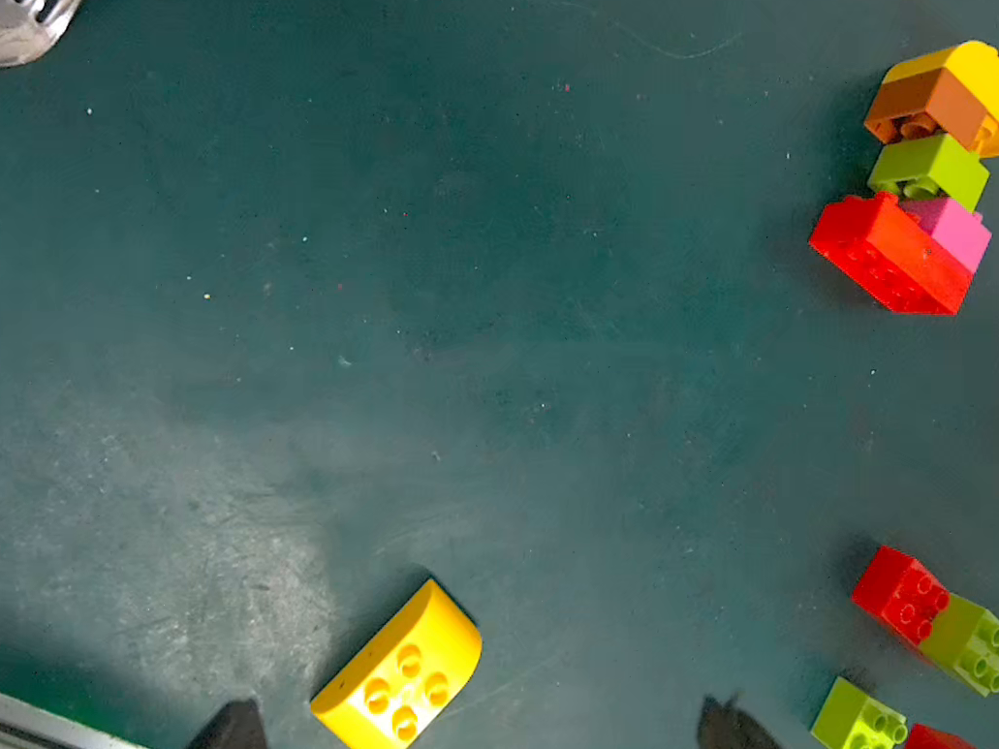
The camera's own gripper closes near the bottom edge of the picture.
Check the distance from my fingertips to the fork located at (9, 18). Answer: My estimate: 229 mm.
Is the yellow round-topped brick located at (396, 684) less than 400 mm away from the gripper tips or not? True or false? Answer: True.
With 84 mm more along my pointing direction, would I still be short of the lime green brick located at (861, 729)? True or false? Answer: True.
Should the hand be moved left or right to match up with the lime green brick located at (861, 729)? Answer: I'm going with right.
